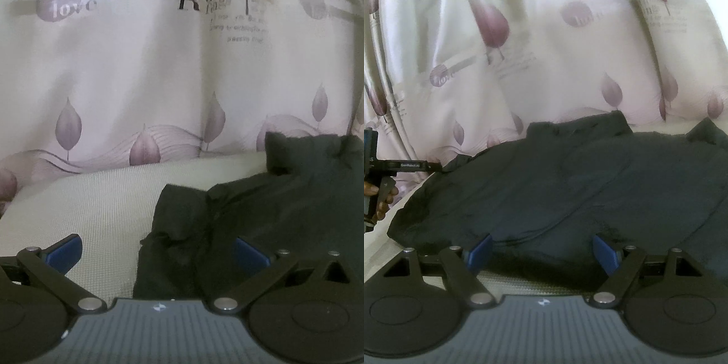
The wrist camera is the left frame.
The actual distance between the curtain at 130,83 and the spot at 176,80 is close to 8 cm.
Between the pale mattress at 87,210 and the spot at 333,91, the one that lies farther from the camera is the spot at 333,91.
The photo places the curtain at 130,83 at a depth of 36 cm.
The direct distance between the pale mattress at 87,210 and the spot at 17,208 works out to 15 cm.
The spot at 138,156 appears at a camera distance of 43 cm.
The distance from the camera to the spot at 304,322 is 5 cm.
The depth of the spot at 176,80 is 37 cm.
